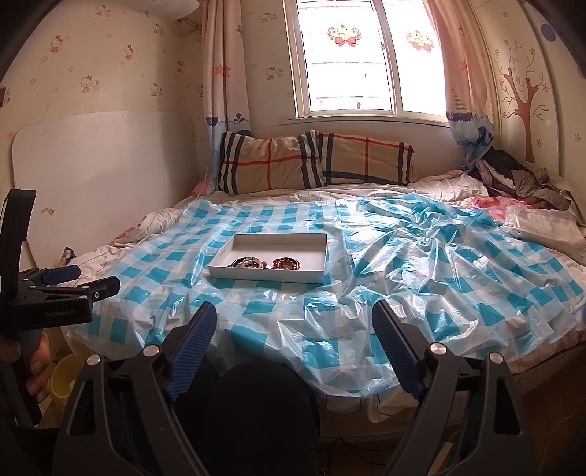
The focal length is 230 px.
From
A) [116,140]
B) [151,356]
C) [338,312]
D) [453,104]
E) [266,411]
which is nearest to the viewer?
[151,356]

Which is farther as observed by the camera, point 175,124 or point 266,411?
point 175,124

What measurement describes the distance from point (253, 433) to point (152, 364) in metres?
0.206

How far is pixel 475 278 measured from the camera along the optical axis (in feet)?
1.230

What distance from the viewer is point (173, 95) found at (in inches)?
44.06

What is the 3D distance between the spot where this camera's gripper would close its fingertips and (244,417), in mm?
190

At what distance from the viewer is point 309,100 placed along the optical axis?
1367 millimetres

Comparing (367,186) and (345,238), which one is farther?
(367,186)

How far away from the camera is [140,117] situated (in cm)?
88.2

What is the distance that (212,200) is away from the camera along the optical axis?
1231 millimetres

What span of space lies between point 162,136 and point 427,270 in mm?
1479

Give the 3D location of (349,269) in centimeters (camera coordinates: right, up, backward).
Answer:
(12.2, -5.3, -48.3)

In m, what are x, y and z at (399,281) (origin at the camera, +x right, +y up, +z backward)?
(0.223, -0.075, -0.440)

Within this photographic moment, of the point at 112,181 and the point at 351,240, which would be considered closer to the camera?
the point at 351,240

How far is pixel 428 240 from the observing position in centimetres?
58.1

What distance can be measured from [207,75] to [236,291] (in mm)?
1343

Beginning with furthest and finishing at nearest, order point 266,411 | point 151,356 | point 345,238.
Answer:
point 345,238, point 266,411, point 151,356

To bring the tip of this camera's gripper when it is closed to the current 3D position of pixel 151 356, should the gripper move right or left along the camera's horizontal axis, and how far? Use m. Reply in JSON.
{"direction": "left", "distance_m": 0.057}

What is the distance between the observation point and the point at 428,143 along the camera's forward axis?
1171 millimetres

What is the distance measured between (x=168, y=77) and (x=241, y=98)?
563 millimetres

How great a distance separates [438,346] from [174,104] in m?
1.715

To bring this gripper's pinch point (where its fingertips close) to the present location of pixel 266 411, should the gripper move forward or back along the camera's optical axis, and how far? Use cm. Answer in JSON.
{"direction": "forward", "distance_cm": 8.3}

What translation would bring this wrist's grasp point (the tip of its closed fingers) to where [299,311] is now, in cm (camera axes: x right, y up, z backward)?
(0.7, -7.9, -25.3)

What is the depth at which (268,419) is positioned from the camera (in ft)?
0.665

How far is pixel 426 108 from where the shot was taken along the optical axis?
1.180 metres

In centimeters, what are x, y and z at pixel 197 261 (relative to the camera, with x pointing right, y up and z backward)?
(-28.2, -4.7, -61.6)

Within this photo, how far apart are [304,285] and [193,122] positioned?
153.4 centimetres
